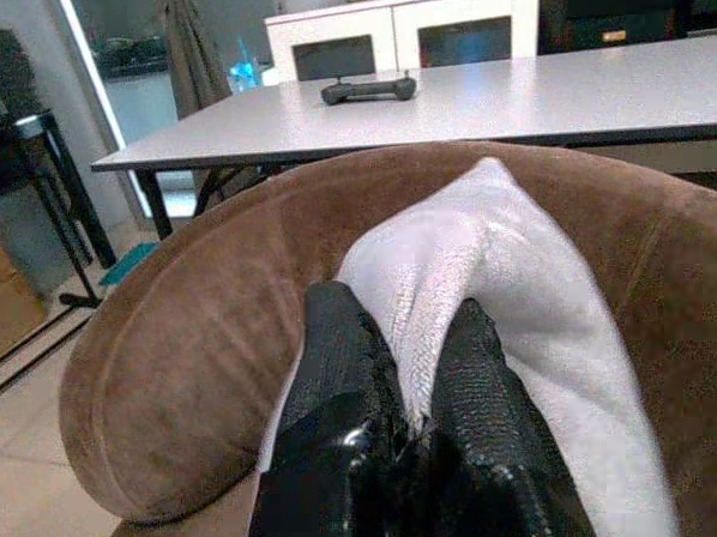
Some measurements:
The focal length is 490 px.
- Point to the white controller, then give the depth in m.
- I don't see a white controller.
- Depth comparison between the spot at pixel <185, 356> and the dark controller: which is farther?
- The dark controller, it's more distant.
